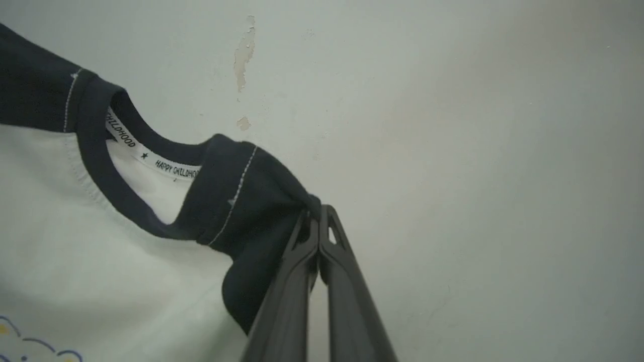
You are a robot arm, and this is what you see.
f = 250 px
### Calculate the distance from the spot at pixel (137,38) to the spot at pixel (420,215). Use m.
0.474 meters

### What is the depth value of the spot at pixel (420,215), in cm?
30.6 centimeters

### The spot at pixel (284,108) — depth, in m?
0.367 meters

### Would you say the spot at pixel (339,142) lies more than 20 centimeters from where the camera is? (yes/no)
yes

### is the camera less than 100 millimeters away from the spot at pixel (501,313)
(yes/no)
no

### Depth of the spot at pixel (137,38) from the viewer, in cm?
35.7 centimeters

